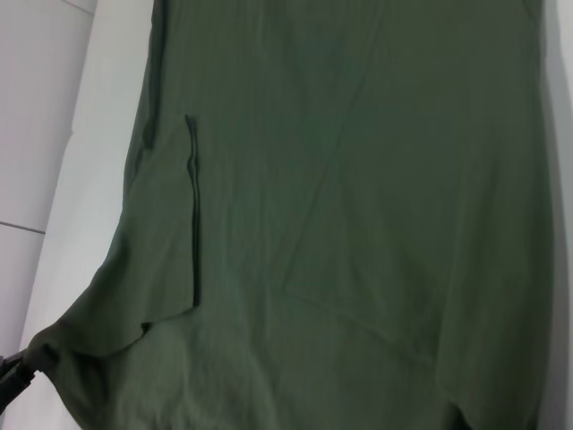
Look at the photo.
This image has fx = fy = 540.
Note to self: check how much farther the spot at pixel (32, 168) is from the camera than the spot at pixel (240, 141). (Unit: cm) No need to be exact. 45 centimeters, approximately.
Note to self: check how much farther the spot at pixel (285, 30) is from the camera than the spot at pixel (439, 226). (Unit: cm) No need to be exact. 15 centimeters, approximately.
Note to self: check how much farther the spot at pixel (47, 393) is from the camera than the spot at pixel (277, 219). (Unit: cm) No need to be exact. 31 centimeters, approximately.
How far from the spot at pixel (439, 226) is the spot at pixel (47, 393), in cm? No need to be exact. 58 centimeters or so.
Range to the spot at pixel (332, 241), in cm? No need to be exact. About 31 centimeters from the camera.
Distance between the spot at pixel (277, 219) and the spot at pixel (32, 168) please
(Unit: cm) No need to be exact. Somewhere around 65 centimeters.
